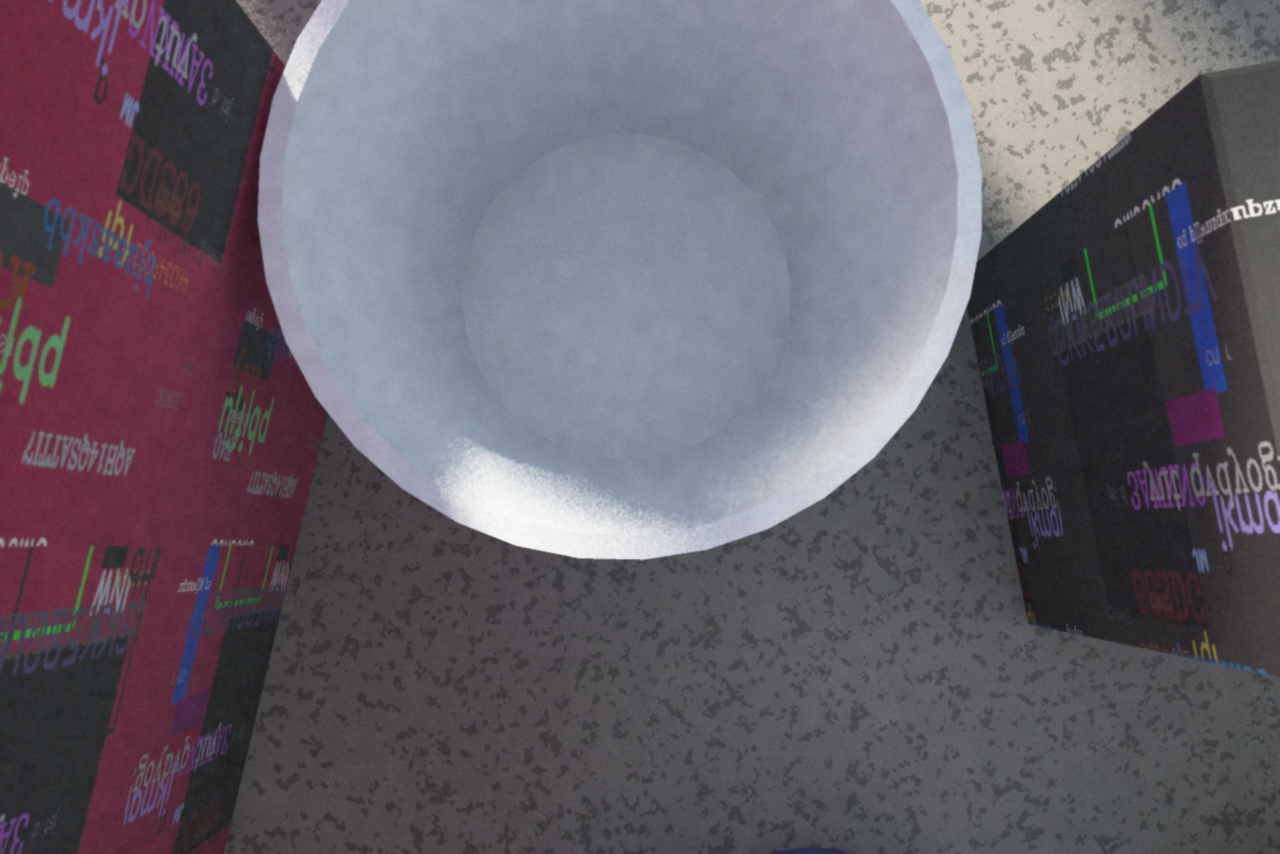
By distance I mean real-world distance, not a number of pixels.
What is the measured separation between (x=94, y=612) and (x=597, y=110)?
0.423 ft

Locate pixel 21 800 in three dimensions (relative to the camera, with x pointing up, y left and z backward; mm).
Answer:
(-40, 66, -169)

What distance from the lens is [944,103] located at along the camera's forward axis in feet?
0.650

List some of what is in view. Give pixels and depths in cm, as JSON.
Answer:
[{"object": "cup", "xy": [620, 252], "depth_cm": 27.7}]

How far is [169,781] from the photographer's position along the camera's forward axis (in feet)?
0.743

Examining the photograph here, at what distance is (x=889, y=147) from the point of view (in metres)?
0.219

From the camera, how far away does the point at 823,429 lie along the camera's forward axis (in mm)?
214

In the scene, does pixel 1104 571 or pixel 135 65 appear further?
pixel 1104 571

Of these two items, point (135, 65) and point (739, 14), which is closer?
point (135, 65)

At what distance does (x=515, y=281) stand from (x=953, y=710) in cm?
10.7

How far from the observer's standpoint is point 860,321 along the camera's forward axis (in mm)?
231

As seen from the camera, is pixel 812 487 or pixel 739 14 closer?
pixel 812 487

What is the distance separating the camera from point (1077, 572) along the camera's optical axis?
23.8 centimetres

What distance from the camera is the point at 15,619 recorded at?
15.6cm

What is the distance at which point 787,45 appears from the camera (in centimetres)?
22.9

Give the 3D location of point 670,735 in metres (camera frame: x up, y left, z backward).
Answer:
(-0.054, -0.005, -0.275)

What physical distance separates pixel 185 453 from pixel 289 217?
0.107ft

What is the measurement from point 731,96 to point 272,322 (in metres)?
0.082
